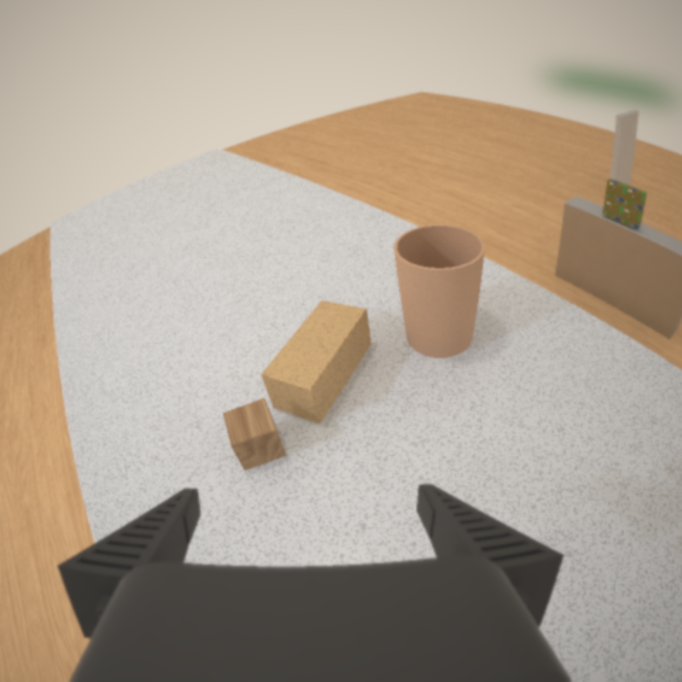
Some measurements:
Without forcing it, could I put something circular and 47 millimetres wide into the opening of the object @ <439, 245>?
Yes.
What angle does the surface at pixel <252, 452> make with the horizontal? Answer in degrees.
90°.
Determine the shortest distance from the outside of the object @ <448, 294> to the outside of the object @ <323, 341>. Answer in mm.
33 millimetres.
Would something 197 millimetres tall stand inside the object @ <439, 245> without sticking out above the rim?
No.
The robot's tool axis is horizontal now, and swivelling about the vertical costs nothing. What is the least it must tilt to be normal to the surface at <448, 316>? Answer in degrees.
4°.
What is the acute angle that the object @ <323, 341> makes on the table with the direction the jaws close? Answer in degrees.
59°.
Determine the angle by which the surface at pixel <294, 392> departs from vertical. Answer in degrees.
1°.
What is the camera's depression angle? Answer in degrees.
41°.
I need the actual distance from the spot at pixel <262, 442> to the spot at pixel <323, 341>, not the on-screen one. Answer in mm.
107 millimetres.
